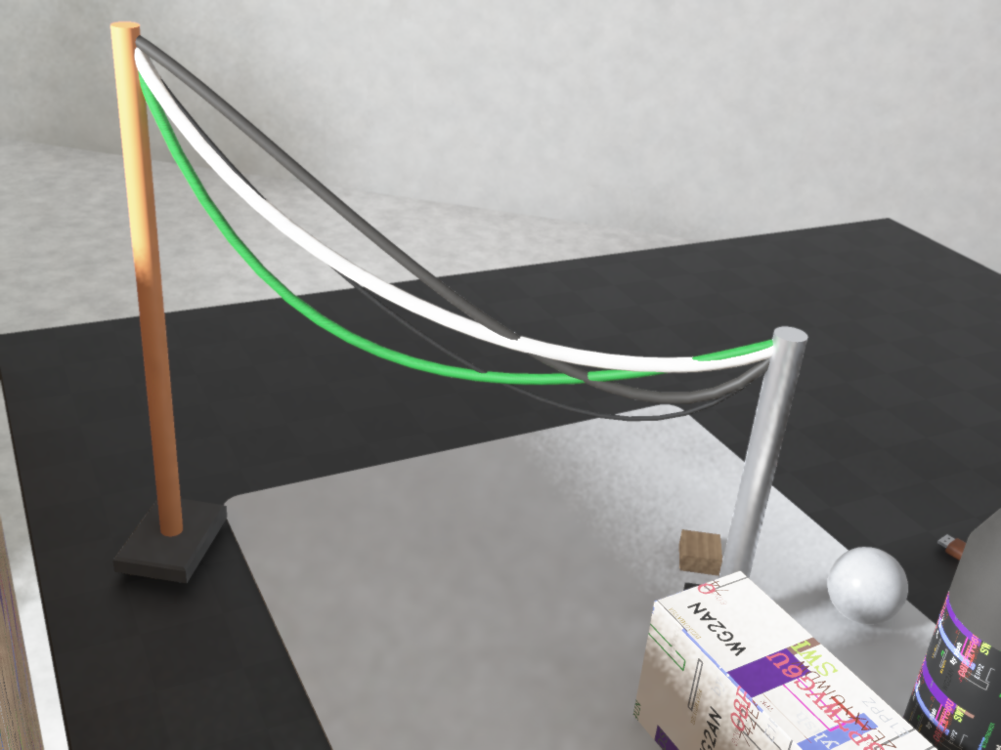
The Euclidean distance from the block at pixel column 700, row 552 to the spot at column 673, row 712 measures 7.7 inches.
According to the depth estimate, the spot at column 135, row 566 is 31.1 inches from the camera.
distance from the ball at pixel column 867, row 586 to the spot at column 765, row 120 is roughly 115.5 inches
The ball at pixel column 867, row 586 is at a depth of 30.6 inches.
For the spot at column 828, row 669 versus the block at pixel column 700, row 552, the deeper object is the block at pixel column 700, row 552.
